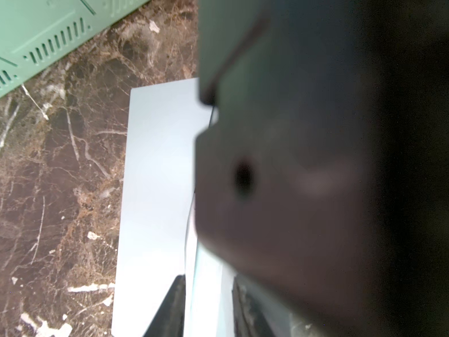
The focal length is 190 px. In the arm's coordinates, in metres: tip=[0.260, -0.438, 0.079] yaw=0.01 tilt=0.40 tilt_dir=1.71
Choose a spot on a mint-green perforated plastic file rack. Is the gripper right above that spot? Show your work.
Mint-green perforated plastic file rack: pixel (3, 38)
Spot straight below the gripper: (214, 229)
Error right in the picture ≈ -0.141 m
Error up in the picture ≈ 0.133 m
Picture right, in the arm's axes = (cos(yaw), sin(yaw)) = (cos(0.01), sin(0.01)) = (1.000, 0.010)
Picture up, in the arm's axes = (-sin(yaw), cos(yaw)) = (-0.010, 1.000)
Move = error right × picture right + error up × picture up = -0.141 × (1.000, 0.010) + 0.133 × (-0.010, 1.000) = (-0.142, 0.132) m
New position = tip + move = (0.260, -0.438) + (-0.142, 0.132) = (0.118, -0.306) m
Distance to move = √((-0.142)² + 0.132²) = 0.194 m
Lined up (within 0.02 m)? 0.194 ≥ 0.02, so no
